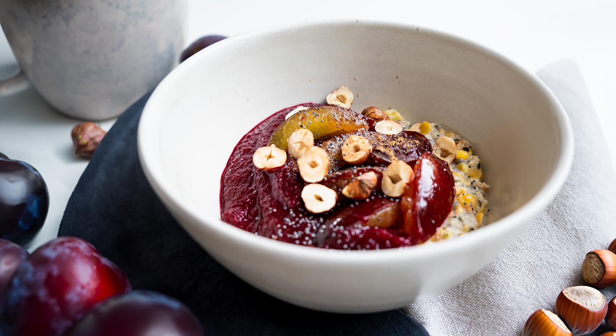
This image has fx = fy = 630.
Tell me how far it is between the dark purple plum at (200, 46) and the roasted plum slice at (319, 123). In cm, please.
about 11.1 cm

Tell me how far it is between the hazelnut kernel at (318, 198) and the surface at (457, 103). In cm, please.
about 9.0 cm

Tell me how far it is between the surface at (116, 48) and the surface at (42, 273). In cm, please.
about 13.8 cm

